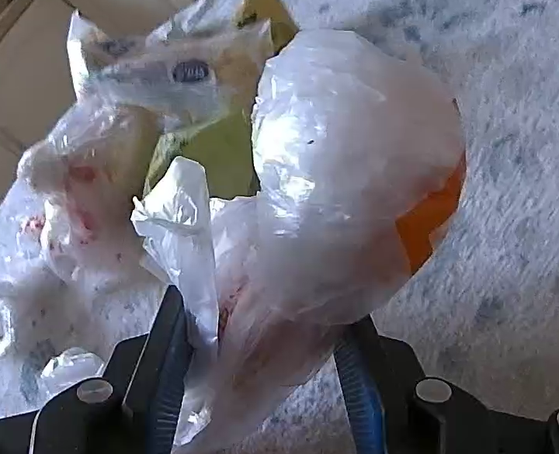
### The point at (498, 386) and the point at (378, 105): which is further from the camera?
The point at (498, 386).

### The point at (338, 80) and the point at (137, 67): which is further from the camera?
The point at (137, 67).

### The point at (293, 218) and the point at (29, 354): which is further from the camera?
The point at (29, 354).

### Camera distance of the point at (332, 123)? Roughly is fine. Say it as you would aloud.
Eight centimetres.

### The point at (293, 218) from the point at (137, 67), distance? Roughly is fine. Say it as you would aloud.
Seventeen centimetres.

